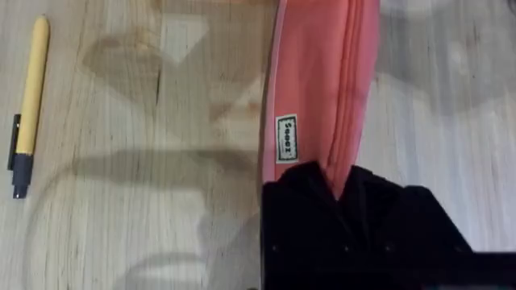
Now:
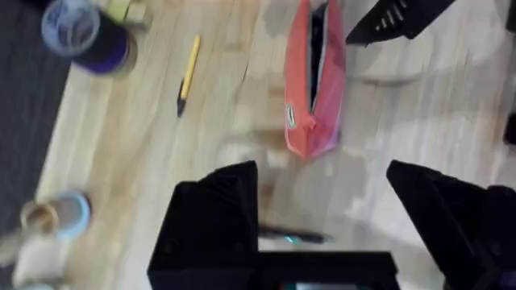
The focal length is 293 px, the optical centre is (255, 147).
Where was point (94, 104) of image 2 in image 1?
out of view
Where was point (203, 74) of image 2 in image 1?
[66, 96]
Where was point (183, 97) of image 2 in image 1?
[21, 150]
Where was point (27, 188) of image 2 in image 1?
out of view
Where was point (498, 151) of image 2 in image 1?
out of view
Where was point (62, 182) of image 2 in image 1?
out of view
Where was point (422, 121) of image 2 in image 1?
[450, 128]
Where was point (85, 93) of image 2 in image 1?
out of view
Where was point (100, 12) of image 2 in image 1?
out of view
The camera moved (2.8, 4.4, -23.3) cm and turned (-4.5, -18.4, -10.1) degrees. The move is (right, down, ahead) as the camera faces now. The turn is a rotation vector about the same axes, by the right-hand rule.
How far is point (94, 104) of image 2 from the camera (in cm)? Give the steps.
Same point in image 1: out of view, so can't triangulate
Depth by eye ≈ 51.9 cm
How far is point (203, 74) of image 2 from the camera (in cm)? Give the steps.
Same point in image 1: (66, 96)
Lens distortion: small
Corrected for the turn = (66, 96) rotated by (4.5, 18.4, 10.1) degrees = (189, 59)
Disparity in y = 59 − 74 = -15 px
Pixels from centre = 59 − 147 = -88 px
Depth = (focal length × move down − pixels from centre × move ahead) / disparity = (293 × 4.4 − (-88) × (-23.3)) / (-15) = (1289.2 − 2050.4) / (-15) = -761.2 / (-15) = 50.7 cm
